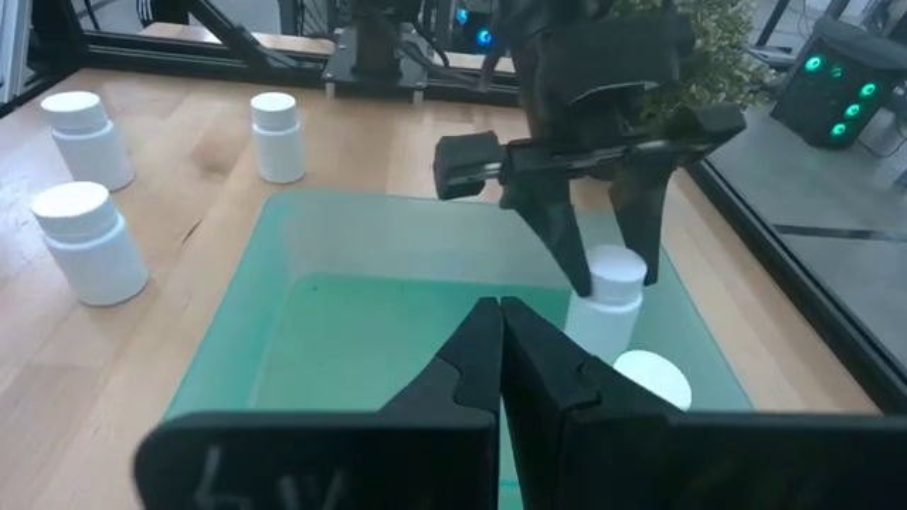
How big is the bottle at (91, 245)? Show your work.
True size ≈ 7.6 cm
Edges: (63, 184), (117, 302)
Size in pixels = √((117 − 63)² + (302 − 184)²) = 130 px
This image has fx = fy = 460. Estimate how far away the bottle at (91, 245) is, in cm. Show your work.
Distance = focal length × true size / size in pixels = 460 × 7.6 / 130 = 26.9 cm
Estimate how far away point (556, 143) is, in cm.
26.1
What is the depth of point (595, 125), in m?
0.264
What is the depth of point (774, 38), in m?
3.610
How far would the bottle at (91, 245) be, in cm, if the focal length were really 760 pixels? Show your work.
Distance = focal length × true size / size in pixels = 760 × 7.6 / 130 = 44.4 cm
